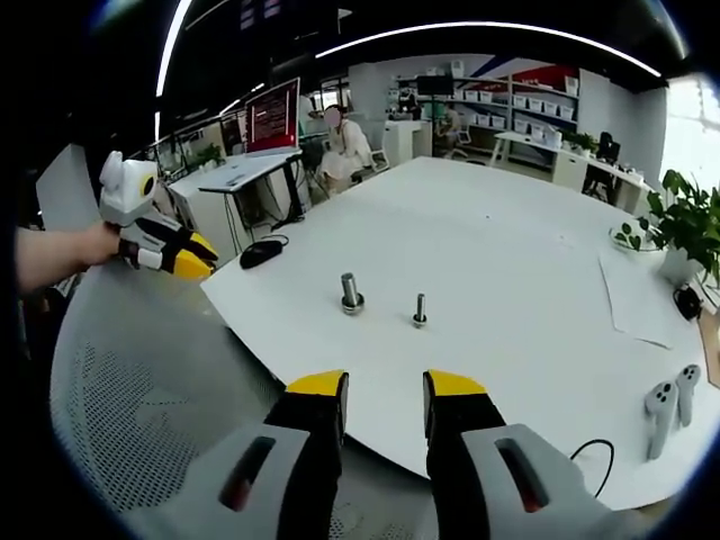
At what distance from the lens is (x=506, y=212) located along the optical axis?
612 mm

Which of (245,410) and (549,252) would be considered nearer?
(245,410)

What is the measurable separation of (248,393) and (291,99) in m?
0.758

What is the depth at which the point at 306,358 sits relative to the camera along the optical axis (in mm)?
308

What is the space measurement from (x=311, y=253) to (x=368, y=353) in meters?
0.287

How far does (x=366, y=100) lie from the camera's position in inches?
176.85

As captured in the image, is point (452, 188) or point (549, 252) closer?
point (549, 252)

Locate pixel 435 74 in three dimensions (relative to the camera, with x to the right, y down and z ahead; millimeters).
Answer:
(1379, -4544, 4062)

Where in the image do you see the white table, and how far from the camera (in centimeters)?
[506,259], 44.1 centimeters

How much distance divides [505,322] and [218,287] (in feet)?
1.874

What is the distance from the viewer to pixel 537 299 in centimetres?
34.8

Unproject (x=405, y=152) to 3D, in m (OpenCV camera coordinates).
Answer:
(0.472, -1.920, 3.577)

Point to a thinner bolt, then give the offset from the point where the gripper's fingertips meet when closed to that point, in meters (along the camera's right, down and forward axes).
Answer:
(420, 311), offset (0.048, 0.003, 0.191)

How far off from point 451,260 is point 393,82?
5.727 m

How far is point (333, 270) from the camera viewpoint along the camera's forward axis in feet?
1.509

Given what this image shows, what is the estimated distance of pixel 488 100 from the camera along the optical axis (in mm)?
3993

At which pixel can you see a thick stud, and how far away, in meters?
(351, 294), 0.348 meters

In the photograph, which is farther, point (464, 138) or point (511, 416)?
point (464, 138)

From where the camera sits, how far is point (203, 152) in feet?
7.031

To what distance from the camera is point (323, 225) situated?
0.613 m
